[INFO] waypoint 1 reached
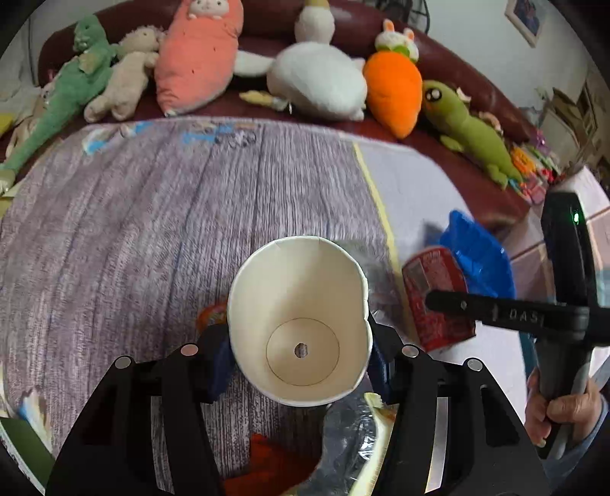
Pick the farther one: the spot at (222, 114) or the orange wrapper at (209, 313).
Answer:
the spot at (222, 114)
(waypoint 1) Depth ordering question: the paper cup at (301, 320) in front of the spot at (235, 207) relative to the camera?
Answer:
yep
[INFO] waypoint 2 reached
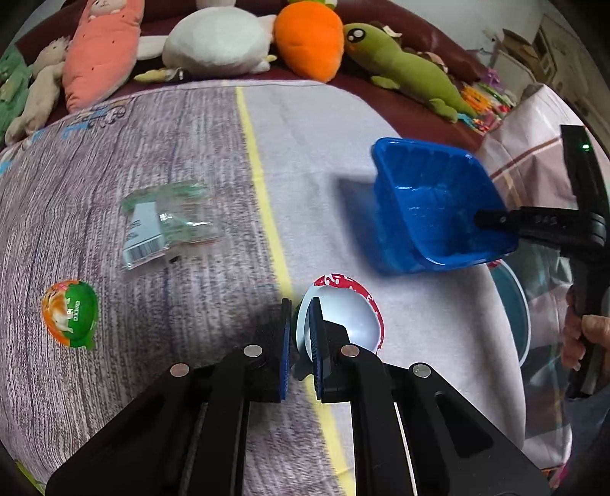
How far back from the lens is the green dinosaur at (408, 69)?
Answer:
54.8cm
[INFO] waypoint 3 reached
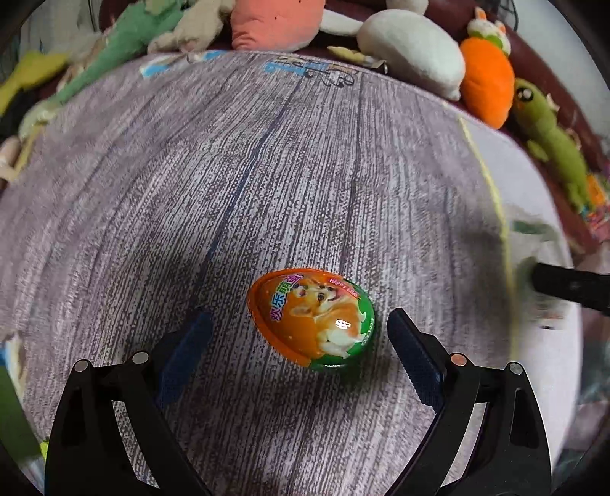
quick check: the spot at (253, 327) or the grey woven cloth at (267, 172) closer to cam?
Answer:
the spot at (253, 327)
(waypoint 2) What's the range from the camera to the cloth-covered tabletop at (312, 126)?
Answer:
27.7cm
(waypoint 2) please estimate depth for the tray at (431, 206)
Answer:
22.7cm
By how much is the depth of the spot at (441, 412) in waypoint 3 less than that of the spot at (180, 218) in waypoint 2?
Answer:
9.1cm
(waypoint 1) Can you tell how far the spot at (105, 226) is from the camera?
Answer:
20.7cm
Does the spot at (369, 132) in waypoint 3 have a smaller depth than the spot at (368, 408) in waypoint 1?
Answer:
nope
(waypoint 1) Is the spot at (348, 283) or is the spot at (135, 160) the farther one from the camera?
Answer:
the spot at (135, 160)
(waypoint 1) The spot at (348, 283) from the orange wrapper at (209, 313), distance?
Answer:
13.9cm
